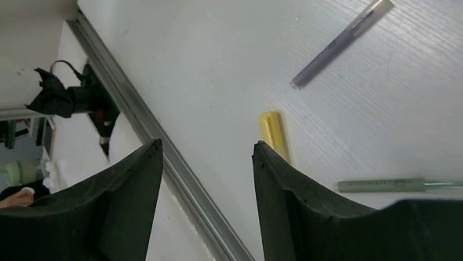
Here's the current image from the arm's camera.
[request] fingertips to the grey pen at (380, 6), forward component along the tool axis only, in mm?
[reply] 161 mm
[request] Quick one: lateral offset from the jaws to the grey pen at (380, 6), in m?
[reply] Right: 0.147 m
